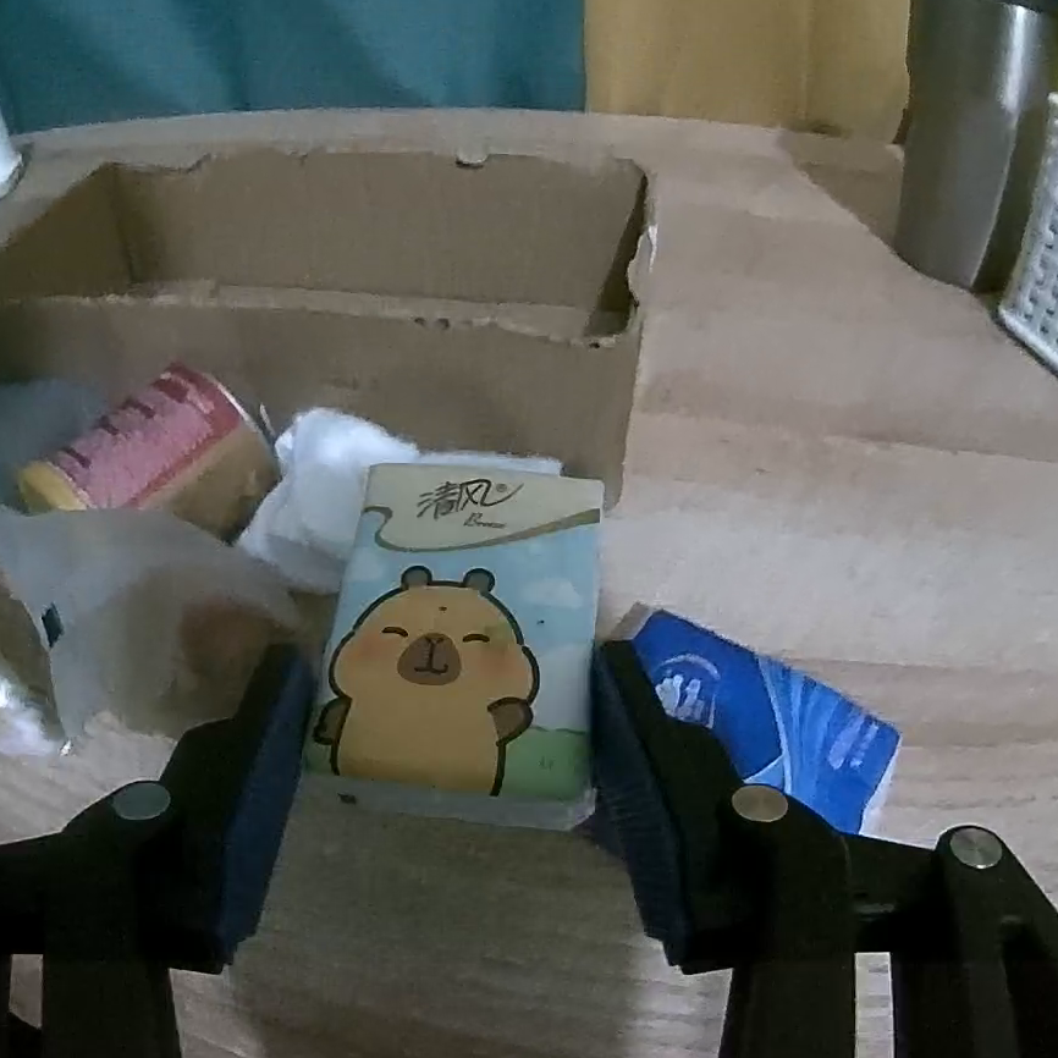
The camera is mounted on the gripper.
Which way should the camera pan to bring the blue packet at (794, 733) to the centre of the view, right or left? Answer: Right.
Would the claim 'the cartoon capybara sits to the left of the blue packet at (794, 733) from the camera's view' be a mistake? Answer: No.
